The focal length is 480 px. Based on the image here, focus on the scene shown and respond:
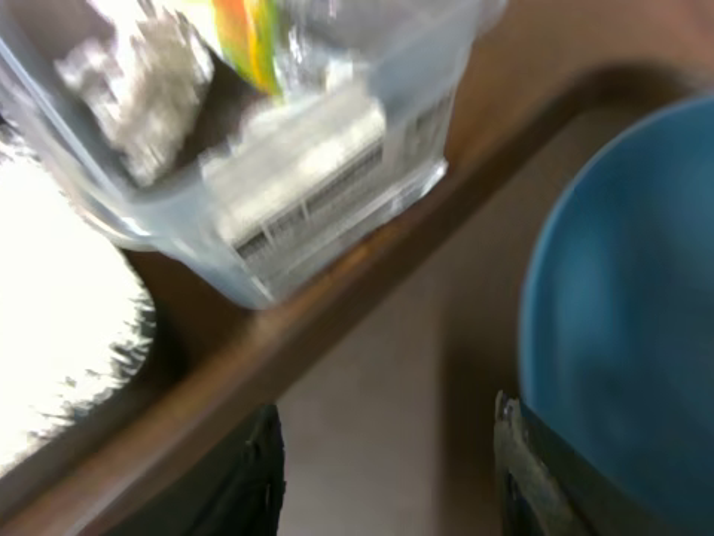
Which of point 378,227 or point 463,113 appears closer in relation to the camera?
point 378,227

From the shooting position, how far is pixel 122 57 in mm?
198

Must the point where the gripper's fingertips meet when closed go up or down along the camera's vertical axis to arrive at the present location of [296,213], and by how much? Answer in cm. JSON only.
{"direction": "up", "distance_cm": 5.1}

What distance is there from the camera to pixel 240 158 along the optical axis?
11.2 cm

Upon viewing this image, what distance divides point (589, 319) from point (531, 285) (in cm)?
5.6

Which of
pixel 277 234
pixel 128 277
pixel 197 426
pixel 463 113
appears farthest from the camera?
pixel 463 113

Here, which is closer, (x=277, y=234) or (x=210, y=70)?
(x=277, y=234)

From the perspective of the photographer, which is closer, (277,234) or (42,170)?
(277,234)

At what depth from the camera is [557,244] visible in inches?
6.26

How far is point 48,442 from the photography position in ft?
0.565

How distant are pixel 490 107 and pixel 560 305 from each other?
0.108 metres

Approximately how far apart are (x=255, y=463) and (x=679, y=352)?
0.170 meters

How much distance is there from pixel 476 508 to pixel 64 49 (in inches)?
11.64

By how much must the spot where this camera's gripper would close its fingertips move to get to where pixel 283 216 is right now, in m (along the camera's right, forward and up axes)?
(-0.026, 0.047, 0.049)

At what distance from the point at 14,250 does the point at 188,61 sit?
0.113 meters

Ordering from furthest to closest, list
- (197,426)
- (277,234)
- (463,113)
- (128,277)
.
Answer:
(463,113)
(128,277)
(197,426)
(277,234)

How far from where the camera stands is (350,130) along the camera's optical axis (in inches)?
5.20

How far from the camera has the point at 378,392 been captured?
0.182 m

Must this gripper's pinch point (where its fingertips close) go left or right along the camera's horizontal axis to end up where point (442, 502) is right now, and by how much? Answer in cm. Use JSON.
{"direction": "right", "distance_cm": 2.6}

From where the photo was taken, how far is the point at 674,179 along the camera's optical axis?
18.1cm

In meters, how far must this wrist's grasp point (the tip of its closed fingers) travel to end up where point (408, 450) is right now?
0.086

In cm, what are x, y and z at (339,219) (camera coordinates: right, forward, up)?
(-0.6, 16.9, 1.7)

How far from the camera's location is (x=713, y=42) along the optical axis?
9.26 inches

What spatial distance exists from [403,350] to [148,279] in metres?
0.112

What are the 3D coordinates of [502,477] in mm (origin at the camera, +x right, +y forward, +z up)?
(24, 78, -34)

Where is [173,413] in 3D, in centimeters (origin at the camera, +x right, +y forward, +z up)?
(-6.9, 18.5, -5.5)

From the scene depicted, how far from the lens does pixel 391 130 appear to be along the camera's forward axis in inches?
5.78
